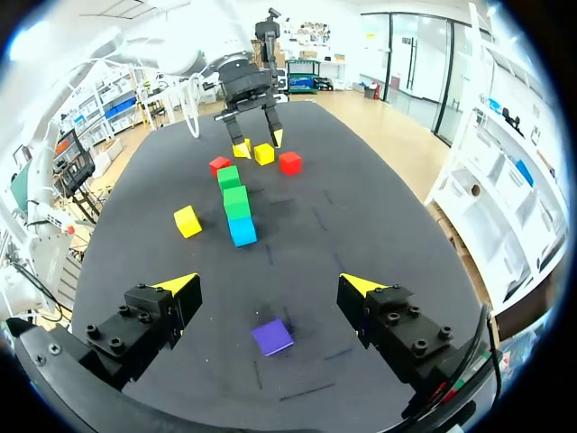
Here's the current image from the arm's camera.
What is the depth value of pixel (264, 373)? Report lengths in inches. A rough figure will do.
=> 6in.
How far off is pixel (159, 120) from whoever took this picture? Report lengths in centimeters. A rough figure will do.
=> 282cm.
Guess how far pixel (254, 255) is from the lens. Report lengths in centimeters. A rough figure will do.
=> 24cm.
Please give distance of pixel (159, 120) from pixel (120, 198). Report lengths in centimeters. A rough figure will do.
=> 353cm.
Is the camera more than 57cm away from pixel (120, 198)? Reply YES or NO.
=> NO.
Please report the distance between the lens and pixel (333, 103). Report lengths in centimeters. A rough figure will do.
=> 303cm.
